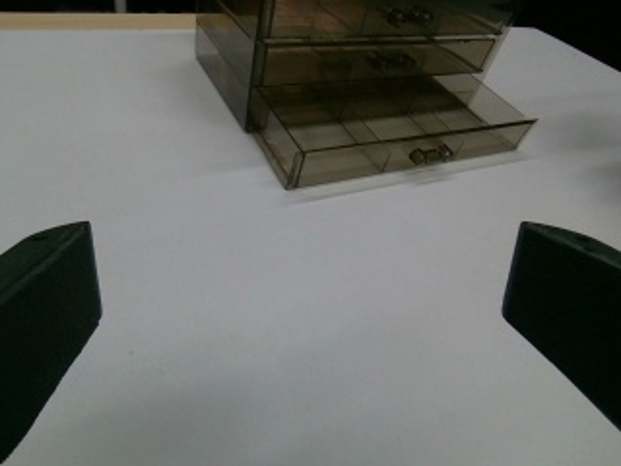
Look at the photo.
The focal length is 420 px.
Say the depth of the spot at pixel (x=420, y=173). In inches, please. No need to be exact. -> approx. 13 inches
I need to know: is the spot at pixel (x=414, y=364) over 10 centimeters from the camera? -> yes
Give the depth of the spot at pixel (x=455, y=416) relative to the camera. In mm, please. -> approx. 199 millimeters
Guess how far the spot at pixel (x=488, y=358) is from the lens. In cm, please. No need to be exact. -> approx. 23 centimeters
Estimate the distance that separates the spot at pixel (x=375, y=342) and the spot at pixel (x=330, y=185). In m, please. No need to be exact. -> approx. 0.12 meters
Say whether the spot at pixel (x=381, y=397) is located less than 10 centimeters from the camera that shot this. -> no
